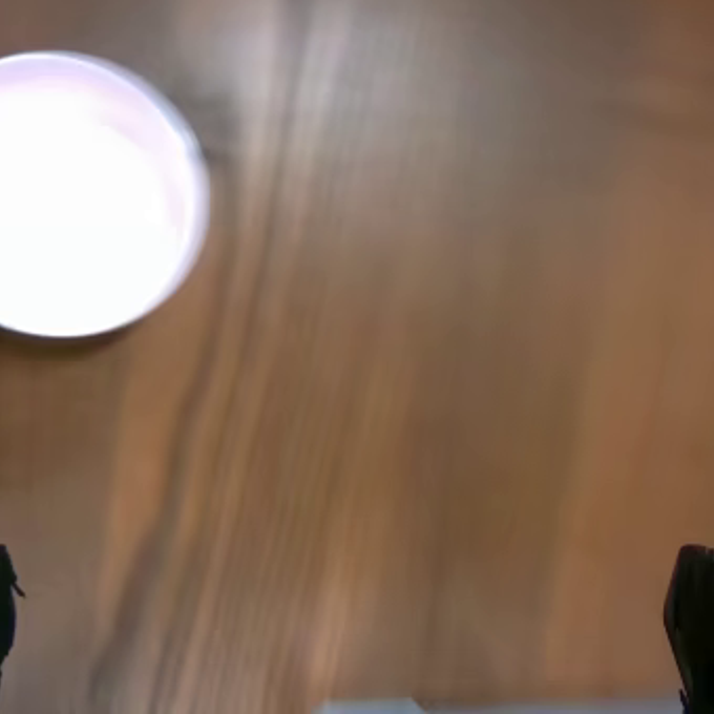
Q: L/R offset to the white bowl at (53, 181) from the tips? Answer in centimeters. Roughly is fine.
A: 14 to the left
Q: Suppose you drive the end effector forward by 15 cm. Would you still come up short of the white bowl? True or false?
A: true
